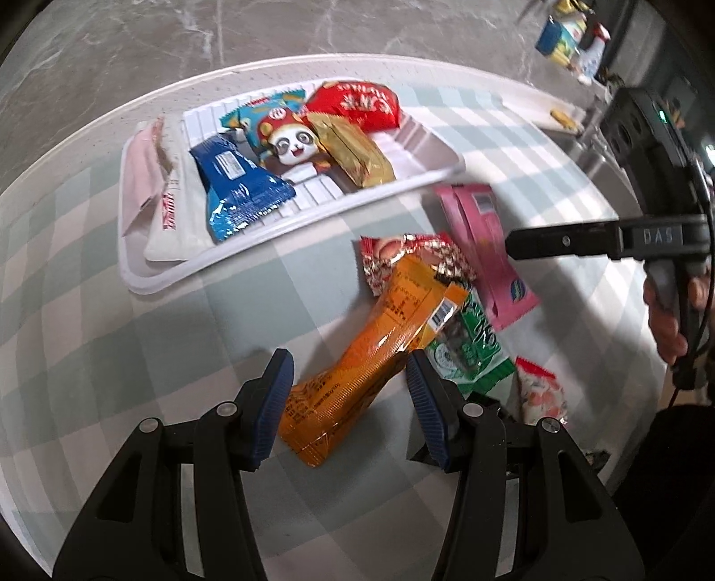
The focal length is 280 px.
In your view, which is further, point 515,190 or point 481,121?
point 481,121

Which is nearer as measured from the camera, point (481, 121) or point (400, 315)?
point (400, 315)

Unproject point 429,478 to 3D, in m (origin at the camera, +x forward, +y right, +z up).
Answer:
(0.125, 0.046, -0.106)

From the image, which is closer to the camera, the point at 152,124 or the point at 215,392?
the point at 215,392

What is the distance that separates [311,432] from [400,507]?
6.9 cm

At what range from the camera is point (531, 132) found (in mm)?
383

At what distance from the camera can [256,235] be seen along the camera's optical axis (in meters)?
0.14

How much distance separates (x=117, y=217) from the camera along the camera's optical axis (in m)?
0.17

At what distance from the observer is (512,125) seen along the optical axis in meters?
0.37

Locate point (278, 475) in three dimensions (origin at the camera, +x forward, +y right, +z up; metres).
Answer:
(0.117, -0.036, -0.096)

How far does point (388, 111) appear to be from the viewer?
201 millimetres

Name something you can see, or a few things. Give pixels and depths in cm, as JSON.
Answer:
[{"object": "orange packet", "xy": [371, 358], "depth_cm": 12.7}, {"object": "gold bar", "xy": [353, 152], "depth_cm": 18.9}, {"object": "red-patterned wrapper", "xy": [445, 254], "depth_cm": 17.4}, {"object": "panda-print bag", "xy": [286, 139], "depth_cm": 17.3}, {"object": "pale pink-and-white pouch", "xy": [152, 192], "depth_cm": 13.2}, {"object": "red bag", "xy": [358, 105], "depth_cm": 20.5}]

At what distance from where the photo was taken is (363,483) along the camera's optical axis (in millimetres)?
121

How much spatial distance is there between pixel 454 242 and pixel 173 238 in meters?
0.19

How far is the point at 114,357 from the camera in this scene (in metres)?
0.12

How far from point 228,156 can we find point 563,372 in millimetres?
299

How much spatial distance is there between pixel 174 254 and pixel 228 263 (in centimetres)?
3.7

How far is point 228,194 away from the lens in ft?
0.51
